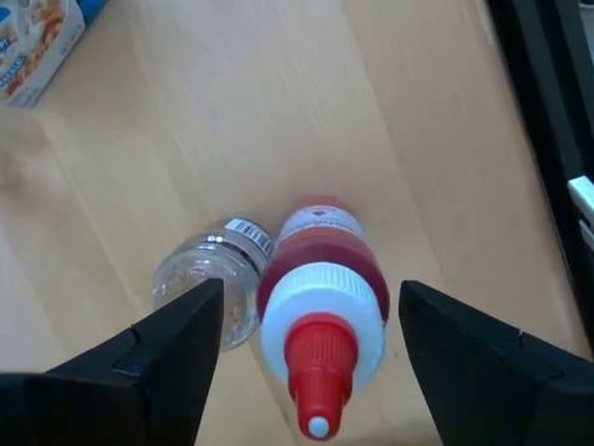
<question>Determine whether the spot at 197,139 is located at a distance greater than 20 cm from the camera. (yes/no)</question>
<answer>No.</answer>
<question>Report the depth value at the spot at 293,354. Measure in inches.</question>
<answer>It's 3.1 in away.</answer>
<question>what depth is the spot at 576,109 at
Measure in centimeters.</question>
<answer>Estimated at 16.0 cm.</answer>
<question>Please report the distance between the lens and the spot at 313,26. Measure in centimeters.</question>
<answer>It's 16.2 cm away.</answer>
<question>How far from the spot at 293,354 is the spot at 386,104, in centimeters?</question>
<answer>Around 12.0 cm, point to point.</answer>
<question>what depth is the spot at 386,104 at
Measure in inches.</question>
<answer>Depth: 6.5 in.</answer>
